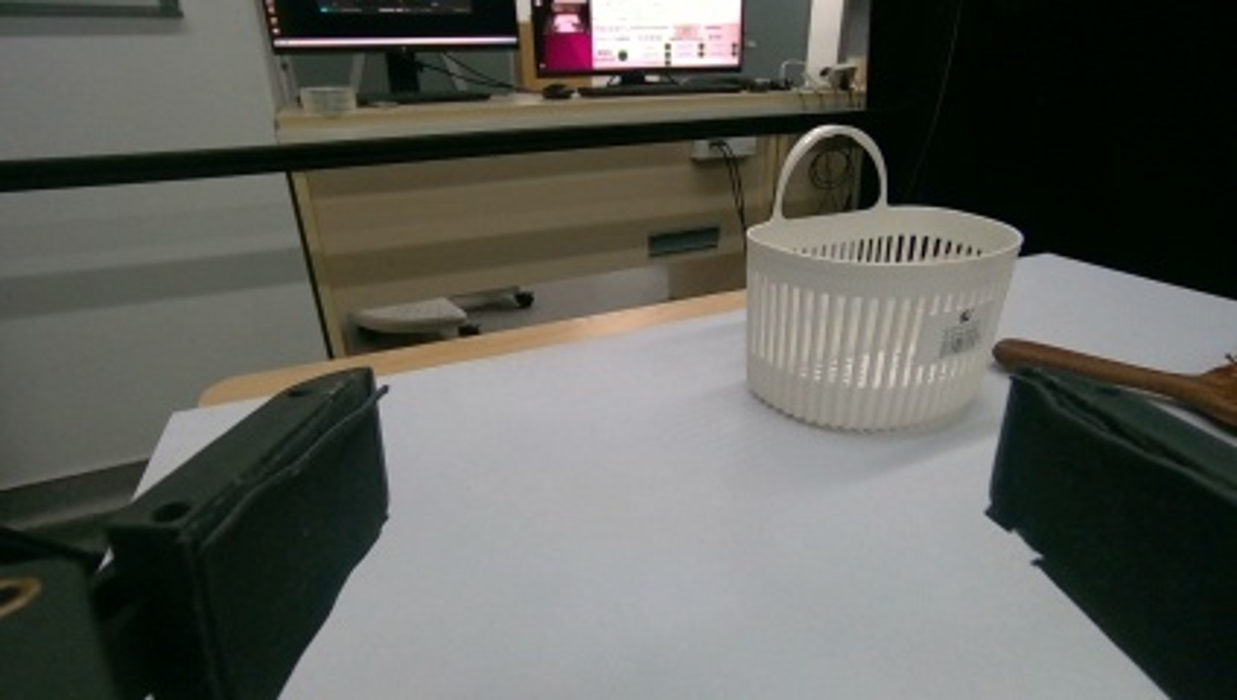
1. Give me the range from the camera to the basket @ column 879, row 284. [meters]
0.316 m.
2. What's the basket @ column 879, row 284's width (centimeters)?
15.1 cm.
